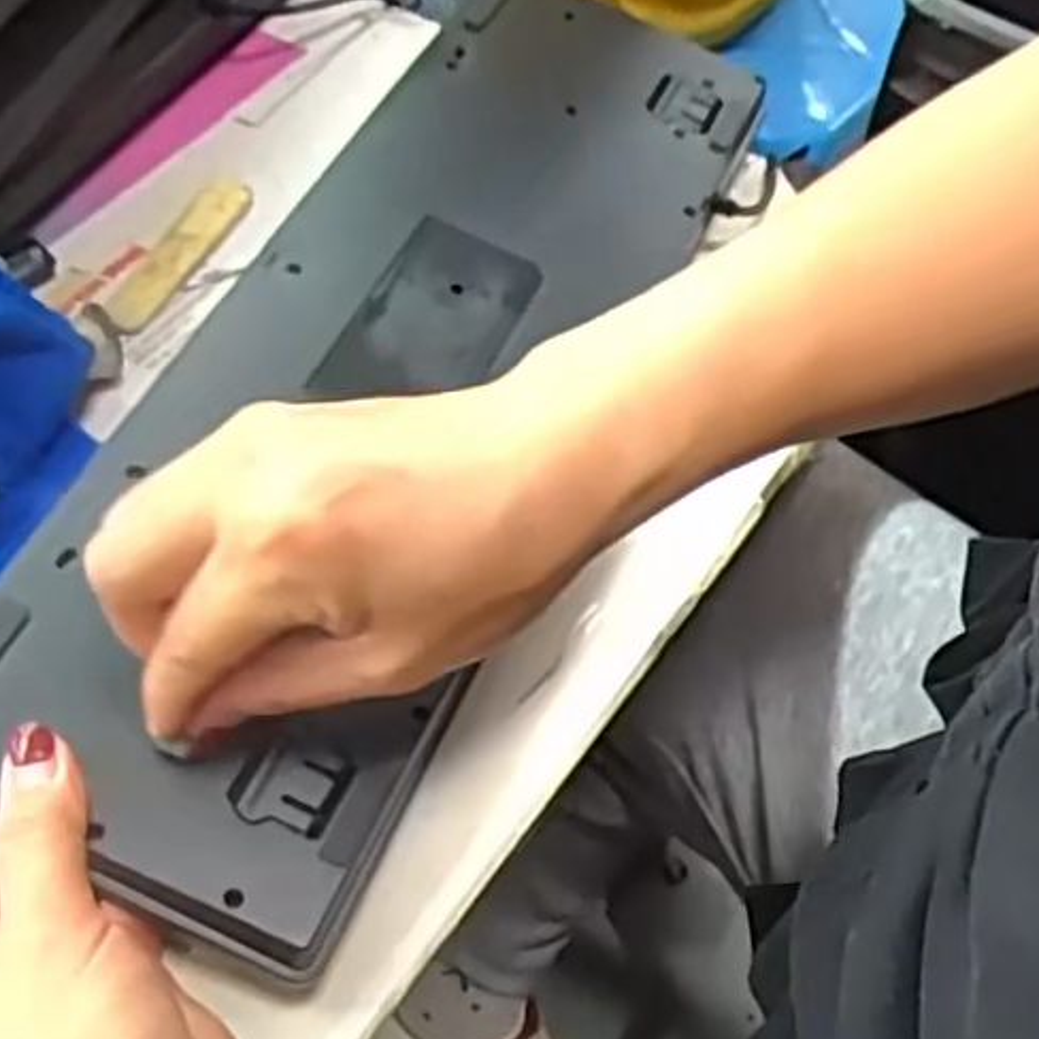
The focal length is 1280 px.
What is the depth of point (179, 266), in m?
0.521
